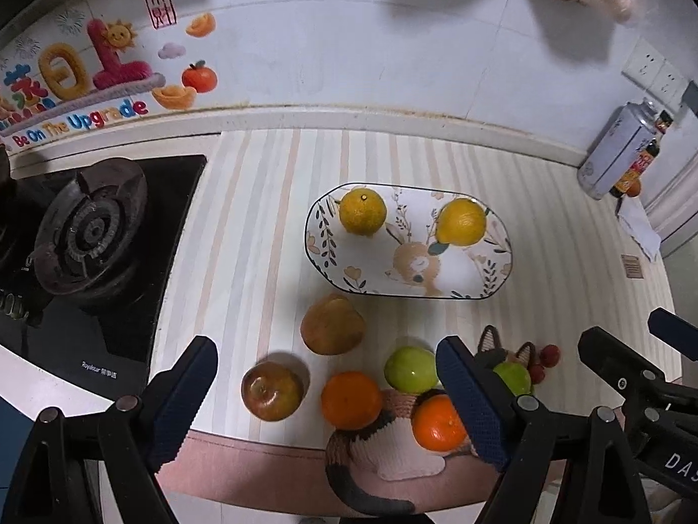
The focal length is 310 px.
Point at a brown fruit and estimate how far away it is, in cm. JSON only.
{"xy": [332, 327], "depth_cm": 29.6}
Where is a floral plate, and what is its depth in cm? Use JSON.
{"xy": [399, 262], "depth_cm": 38.1}
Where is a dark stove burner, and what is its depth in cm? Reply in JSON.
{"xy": [86, 230], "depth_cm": 39.4}
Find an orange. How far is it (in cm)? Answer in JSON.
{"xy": [352, 395], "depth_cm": 27.7}
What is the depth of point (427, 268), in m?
0.376
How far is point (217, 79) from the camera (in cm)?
41.5
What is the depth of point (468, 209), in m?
0.347
